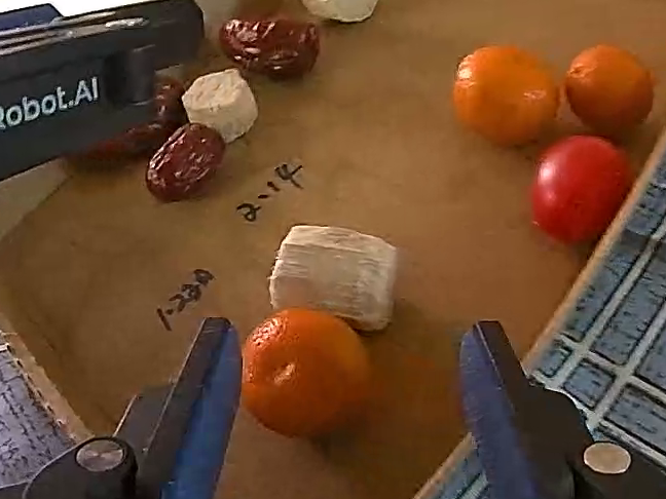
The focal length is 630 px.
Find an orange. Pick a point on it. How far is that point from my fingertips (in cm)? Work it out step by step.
Where the fingertips would meet: at (351, 345), depth ≈ 12.9 cm
Orange: at (307, 378), depth ≈ 14.0 cm
Forward = object depth - fingertip depth = 14.0 - 12.9 = 1.1 cm
Right of the fingertips ≈ -1.0 cm
Down from the fingertips ≈ 1.1 cm
Straight-line distance = sqrt(forward^2 + right^2 + down^2) = sqrt(1.1^2 + (-1.0)^2 + 1.1^2) = 1.8 cm
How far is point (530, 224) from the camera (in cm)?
18.5
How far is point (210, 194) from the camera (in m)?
0.219
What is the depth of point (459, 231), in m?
0.188
